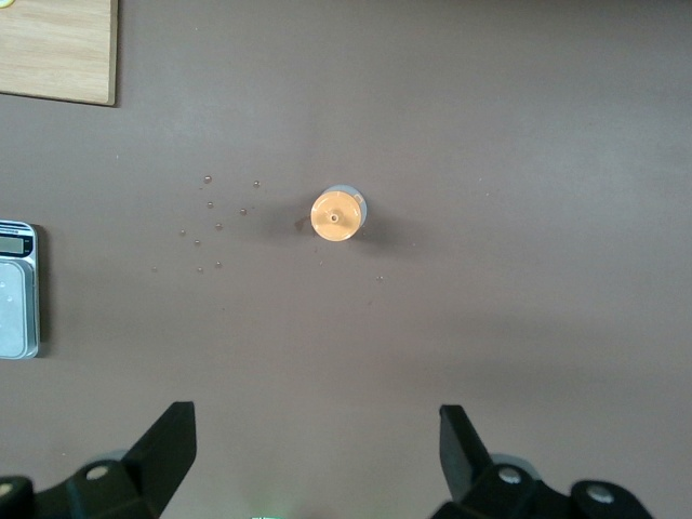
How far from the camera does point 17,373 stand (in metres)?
0.643

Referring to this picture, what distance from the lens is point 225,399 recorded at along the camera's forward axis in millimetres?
644

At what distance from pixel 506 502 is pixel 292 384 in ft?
1.880

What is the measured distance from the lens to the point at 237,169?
588 millimetres

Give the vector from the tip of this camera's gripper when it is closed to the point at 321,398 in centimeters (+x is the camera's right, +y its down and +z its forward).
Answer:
(-3.1, 15.1, 47.7)

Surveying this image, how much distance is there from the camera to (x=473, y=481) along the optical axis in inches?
4.47

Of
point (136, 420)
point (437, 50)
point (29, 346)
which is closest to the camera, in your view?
point (437, 50)

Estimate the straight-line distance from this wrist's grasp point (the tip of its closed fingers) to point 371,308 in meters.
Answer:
0.455

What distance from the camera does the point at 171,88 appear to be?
0.571m

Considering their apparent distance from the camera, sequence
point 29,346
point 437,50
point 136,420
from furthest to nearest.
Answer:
point 136,420, point 29,346, point 437,50

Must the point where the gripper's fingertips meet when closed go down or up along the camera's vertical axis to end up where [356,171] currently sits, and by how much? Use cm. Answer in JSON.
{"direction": "up", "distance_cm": 18.5}

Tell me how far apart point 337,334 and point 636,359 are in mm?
450

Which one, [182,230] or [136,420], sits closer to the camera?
[182,230]

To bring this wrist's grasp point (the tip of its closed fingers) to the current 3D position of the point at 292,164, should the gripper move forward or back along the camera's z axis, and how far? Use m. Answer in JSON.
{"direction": "forward", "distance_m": 0.422}

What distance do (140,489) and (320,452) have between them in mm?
593

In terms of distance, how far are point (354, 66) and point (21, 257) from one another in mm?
541

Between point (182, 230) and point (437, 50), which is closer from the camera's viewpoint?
point (437, 50)

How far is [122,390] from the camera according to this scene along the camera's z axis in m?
0.645

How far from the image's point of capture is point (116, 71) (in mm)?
568

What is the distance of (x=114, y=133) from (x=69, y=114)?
0.066 meters

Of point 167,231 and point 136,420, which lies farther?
point 136,420

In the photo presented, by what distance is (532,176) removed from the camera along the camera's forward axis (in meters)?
0.583

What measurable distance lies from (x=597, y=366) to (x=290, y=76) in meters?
0.614

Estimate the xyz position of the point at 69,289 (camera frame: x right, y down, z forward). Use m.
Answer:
(-0.417, 0.042, 0.620)

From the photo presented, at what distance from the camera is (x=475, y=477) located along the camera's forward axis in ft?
0.370

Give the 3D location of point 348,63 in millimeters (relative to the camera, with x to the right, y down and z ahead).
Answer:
(0, -267, 562)

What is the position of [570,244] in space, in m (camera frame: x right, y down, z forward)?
(0.318, -0.024, 0.597)
